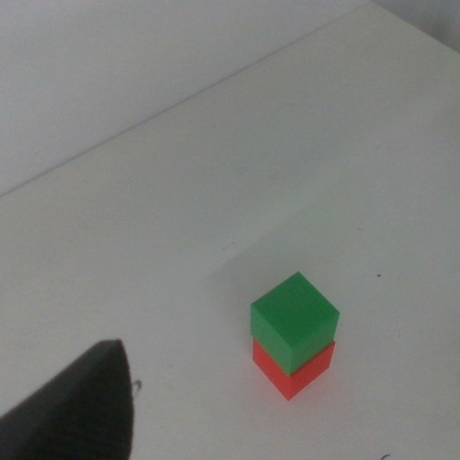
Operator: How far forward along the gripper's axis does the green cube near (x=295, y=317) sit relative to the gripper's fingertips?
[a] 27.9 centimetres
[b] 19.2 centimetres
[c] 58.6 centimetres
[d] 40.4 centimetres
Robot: a
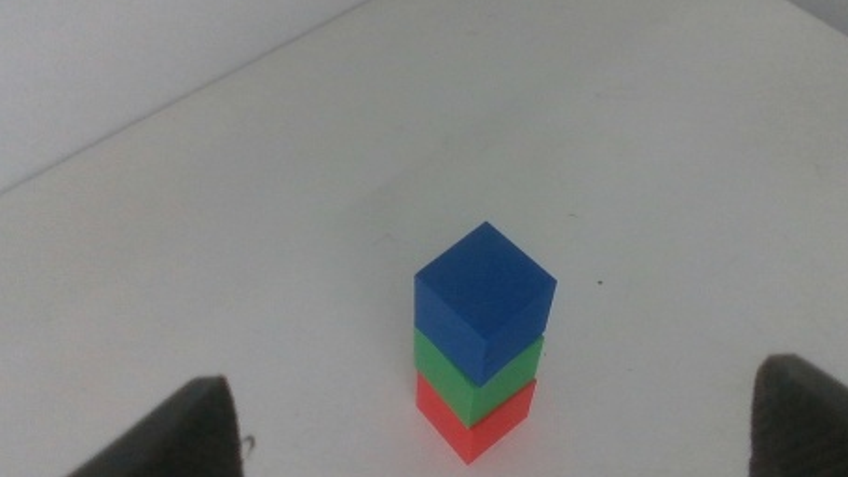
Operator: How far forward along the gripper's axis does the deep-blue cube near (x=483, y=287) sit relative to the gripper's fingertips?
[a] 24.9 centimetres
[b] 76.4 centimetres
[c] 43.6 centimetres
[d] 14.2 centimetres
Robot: a
